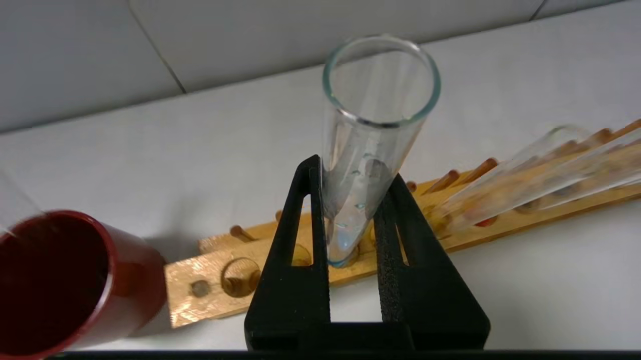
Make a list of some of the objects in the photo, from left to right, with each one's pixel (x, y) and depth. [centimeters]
1. red cup: [68, 279], 23.1 cm
2. wooden test tube rack: [220, 282], 18.2 cm

